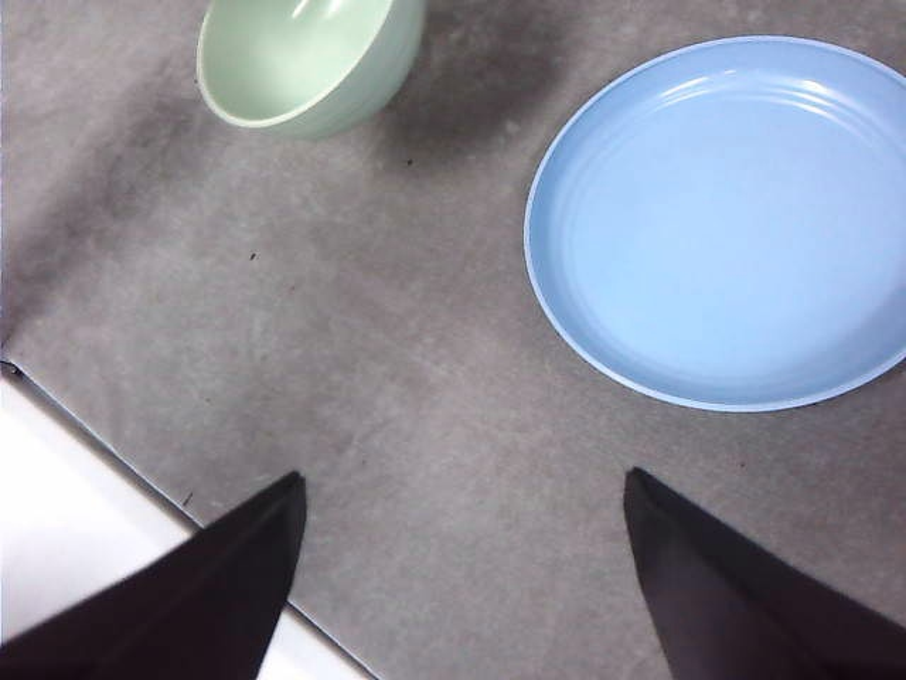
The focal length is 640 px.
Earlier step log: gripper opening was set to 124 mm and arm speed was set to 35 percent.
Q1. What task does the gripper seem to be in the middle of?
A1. It seems to be handling or arranging dishes on a surface, though the exact task isn't clear.

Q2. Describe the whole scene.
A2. A light blue plate and a pale green bowl are on a mottled grey-brown surface, both partly cut off by the edges of the photo. Two dark gripper fingers reach in from the bottom, and a white area lies past the edge of the surface at the lower left.

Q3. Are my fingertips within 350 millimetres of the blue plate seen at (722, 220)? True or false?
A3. True.

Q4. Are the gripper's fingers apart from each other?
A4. Yes, there is a wide gap between the two fingers.

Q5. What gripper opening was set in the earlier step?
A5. 124 mm

